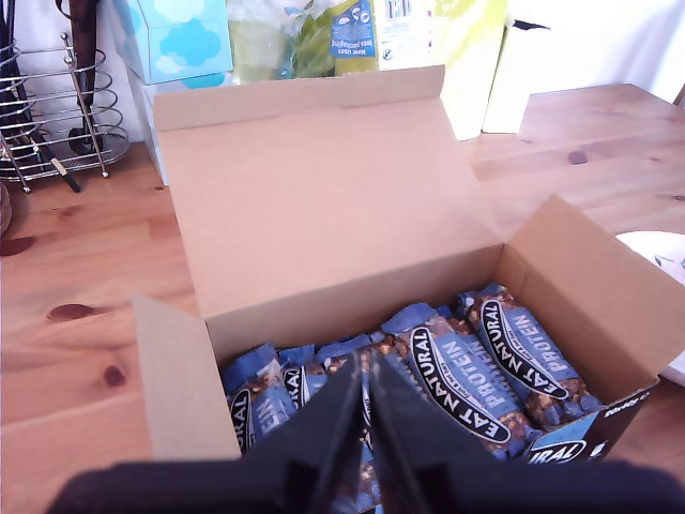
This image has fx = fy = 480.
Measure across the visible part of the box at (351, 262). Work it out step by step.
Physical size ≈ 29.2 cm
Edge pixels: (189, 262), (651, 264)
Size in pixels = √((651 − 189)² + (264 − 262)²) = 462 px
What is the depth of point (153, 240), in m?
0.502
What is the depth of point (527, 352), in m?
0.324
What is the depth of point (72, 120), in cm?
60.4
